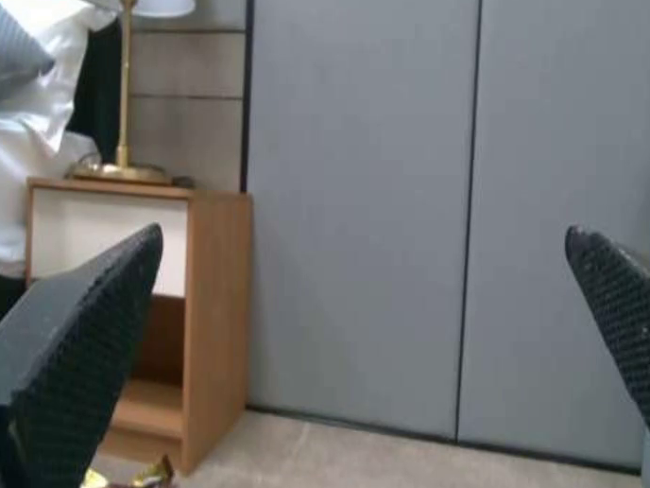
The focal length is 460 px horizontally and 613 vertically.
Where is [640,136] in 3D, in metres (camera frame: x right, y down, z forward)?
(0.663, -0.170, 0.957)

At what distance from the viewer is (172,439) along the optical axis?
0.96 metres

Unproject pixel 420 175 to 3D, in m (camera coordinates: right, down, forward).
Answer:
(0.224, -0.121, 1.079)

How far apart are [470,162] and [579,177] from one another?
0.759ft

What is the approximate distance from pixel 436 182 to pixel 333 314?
35.2 centimetres

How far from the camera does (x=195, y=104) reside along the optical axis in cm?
120.8

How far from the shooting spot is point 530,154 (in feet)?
3.33

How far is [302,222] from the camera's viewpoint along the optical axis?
1.16m

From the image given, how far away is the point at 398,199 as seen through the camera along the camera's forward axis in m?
1.10

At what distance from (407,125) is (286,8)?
37.2 cm

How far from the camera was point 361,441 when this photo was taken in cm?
110.9

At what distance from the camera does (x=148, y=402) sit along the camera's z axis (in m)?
1.03

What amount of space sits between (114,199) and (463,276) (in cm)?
77.0

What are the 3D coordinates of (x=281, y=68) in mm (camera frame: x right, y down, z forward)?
(-111, -329, 1141)

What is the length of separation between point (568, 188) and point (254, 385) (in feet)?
2.77

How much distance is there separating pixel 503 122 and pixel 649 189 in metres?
0.32

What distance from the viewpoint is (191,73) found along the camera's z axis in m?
1.20

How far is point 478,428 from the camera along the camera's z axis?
1.10 m
